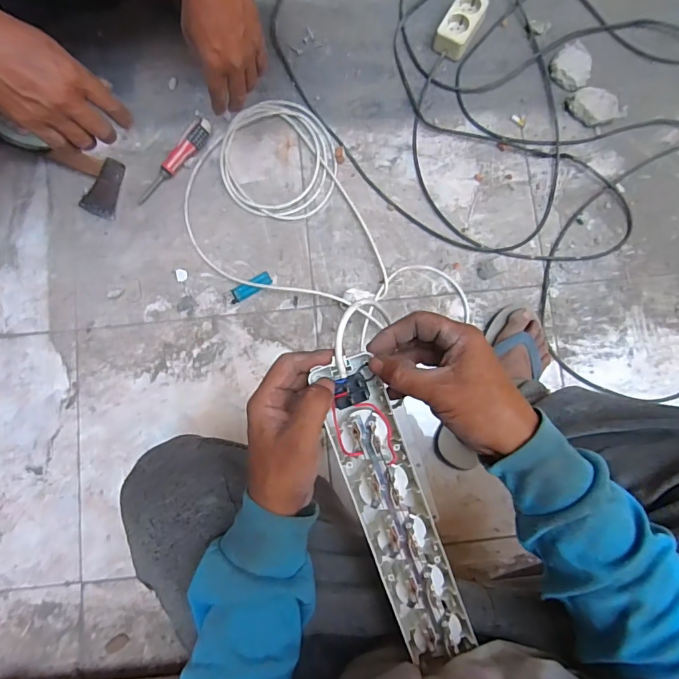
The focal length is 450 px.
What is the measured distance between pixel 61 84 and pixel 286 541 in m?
0.482

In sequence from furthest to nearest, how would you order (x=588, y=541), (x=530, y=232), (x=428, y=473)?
(x=530, y=232)
(x=428, y=473)
(x=588, y=541)

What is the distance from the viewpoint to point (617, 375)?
743 mm

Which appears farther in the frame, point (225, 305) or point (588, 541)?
point (225, 305)

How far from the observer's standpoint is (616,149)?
0.798m

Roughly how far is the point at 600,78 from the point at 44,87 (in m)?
0.865

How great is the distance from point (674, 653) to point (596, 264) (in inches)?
24.87

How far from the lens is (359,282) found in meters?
0.761

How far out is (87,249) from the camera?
30.14 inches

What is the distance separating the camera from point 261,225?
0.771 m

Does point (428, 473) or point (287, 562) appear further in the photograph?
point (428, 473)

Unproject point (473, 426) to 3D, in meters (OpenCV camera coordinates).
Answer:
(0.091, 0.060, 0.308)

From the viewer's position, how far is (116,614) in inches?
27.25

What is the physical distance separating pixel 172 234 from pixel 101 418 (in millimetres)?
326

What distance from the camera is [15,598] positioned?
2.262ft

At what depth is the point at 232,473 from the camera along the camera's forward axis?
384mm

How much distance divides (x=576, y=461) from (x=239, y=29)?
556 millimetres

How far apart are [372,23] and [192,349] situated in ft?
2.226

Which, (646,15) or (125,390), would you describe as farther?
(646,15)

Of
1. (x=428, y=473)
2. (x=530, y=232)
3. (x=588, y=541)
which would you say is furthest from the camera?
(x=530, y=232)

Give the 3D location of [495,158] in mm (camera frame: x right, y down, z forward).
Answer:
(277, -321, 797)

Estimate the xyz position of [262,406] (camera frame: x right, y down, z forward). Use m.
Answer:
(-0.058, 0.050, 0.339)

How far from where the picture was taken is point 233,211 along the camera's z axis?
0.773 meters
